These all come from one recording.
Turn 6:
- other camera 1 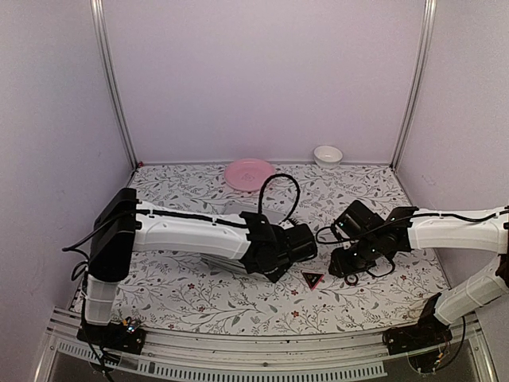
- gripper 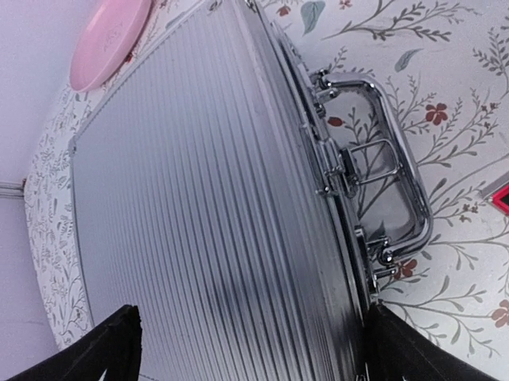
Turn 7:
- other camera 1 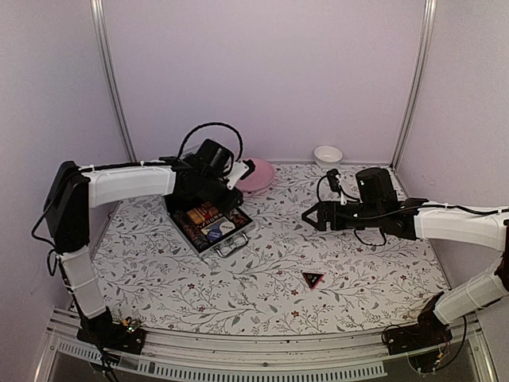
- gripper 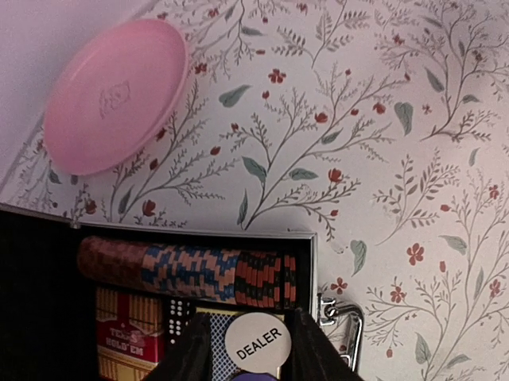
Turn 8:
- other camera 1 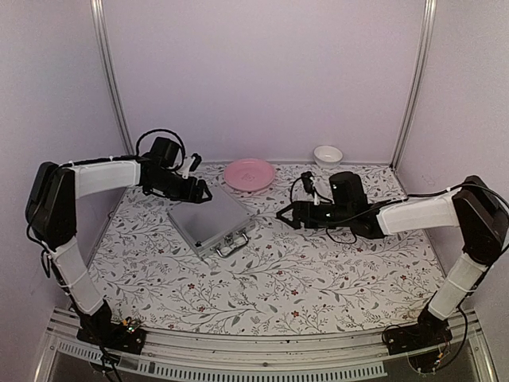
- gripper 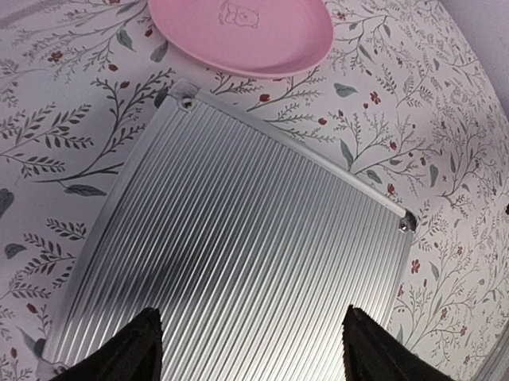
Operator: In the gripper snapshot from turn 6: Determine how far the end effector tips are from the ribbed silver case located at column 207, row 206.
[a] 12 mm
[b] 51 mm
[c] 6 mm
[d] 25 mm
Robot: [b] 51 mm
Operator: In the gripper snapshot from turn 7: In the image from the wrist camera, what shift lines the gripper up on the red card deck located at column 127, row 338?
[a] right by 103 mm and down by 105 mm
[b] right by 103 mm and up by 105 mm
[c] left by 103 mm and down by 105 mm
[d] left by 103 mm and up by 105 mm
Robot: [c] left by 103 mm and down by 105 mm
